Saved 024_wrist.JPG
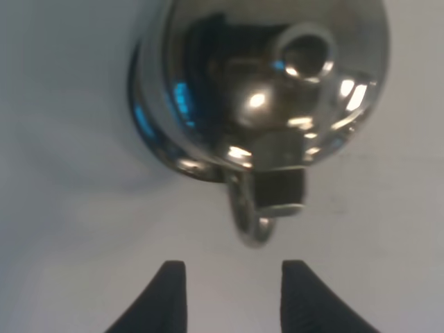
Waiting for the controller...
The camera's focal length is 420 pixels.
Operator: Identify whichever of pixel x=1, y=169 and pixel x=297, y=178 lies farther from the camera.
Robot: pixel x=1, y=169
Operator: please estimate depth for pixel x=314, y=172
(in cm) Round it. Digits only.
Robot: 24
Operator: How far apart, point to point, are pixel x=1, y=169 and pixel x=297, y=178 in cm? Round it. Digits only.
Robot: 16
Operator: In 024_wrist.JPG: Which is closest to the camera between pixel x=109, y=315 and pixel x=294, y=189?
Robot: pixel x=294, y=189
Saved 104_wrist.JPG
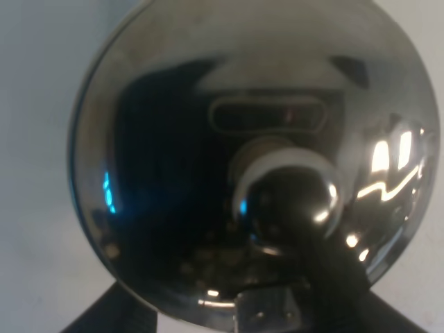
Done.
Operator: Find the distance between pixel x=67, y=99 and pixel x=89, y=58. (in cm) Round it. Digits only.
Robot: 2
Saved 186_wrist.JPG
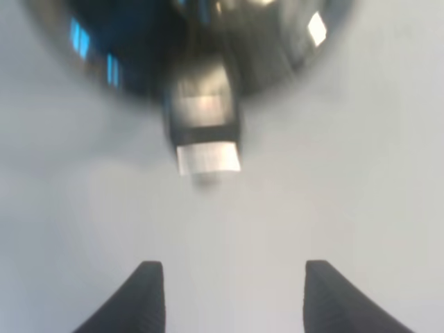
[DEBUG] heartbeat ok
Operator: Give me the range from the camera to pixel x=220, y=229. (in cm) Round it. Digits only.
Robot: 23
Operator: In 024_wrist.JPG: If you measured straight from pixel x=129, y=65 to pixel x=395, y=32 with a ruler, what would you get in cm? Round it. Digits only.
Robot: 15
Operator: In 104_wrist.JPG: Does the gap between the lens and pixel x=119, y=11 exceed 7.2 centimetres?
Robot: Yep.
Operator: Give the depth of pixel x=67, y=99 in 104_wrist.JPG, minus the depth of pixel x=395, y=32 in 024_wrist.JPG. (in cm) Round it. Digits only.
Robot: -6
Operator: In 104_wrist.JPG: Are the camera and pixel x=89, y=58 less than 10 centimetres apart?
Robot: Nope.
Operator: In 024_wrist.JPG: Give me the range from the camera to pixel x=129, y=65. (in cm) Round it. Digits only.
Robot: 21
